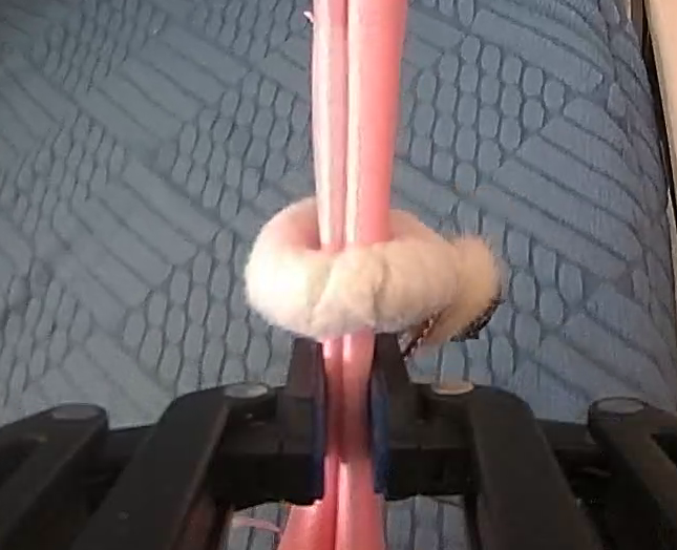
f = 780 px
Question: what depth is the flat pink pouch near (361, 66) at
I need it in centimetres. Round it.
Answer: About 11 centimetres from the camera.

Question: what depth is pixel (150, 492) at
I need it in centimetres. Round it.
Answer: About 7 centimetres from the camera.

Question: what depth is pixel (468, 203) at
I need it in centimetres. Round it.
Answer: About 27 centimetres from the camera.

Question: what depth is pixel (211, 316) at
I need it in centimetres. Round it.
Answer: About 27 centimetres from the camera.

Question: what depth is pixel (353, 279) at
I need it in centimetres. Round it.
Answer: About 11 centimetres from the camera.

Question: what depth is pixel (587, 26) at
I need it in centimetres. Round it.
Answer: About 29 centimetres from the camera.

